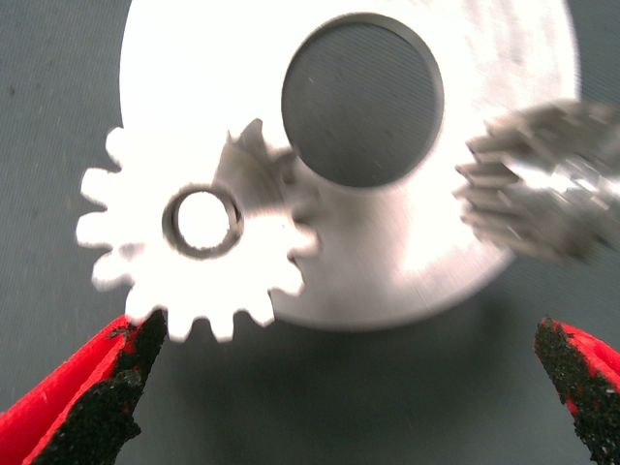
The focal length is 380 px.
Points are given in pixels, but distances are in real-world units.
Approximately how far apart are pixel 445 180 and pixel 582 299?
7.8 centimetres

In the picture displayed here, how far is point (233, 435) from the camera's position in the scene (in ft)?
0.437

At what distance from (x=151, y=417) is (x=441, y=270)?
110 millimetres

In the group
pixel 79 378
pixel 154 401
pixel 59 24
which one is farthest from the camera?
pixel 154 401

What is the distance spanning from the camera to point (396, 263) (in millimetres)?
124

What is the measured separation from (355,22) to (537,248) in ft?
0.275

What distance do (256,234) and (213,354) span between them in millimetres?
67

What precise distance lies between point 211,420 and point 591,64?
17.8 cm

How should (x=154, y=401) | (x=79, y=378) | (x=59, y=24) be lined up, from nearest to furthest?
(x=79, y=378) → (x=59, y=24) → (x=154, y=401)

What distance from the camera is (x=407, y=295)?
12.7 cm

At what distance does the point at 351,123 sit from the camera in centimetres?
12.0

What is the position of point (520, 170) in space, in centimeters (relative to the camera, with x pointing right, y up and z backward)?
(4.9, 1.6, -9.0)

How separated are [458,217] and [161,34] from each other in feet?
0.341

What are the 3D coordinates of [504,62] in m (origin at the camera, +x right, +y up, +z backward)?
(0.058, 0.054, -0.116)

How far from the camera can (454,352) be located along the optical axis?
0.455ft

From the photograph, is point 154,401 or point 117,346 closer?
point 117,346

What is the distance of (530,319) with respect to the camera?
0.142m

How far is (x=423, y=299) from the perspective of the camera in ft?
0.421

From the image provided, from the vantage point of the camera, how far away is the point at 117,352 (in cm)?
7.5

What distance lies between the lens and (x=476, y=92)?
11.7 centimetres

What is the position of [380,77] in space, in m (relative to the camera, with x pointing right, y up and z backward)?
(0.020, 0.051, -0.119)

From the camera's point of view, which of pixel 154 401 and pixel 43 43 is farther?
pixel 154 401

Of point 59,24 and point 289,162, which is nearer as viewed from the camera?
point 289,162
